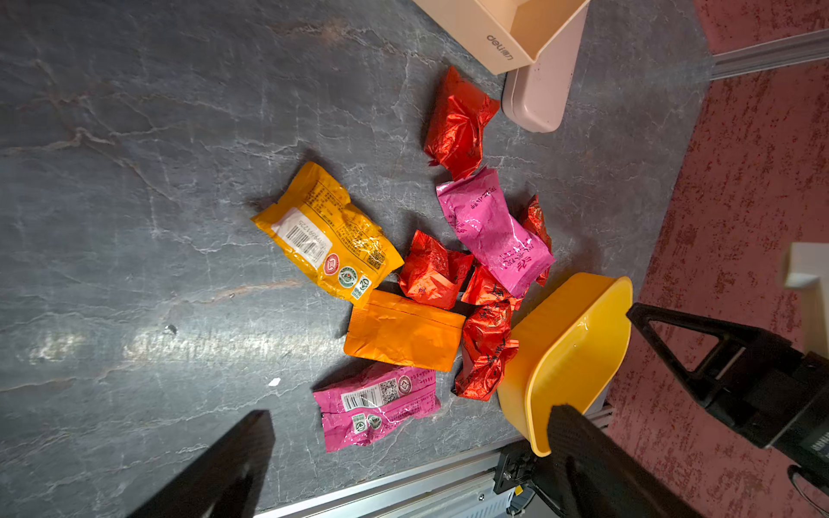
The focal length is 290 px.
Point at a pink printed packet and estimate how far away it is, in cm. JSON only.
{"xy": [511, 251], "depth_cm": 27.2}
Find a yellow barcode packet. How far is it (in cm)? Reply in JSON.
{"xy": [332, 241], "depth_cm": 20.0}
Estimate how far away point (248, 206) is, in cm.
19.5
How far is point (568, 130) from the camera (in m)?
0.368
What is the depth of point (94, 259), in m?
0.160
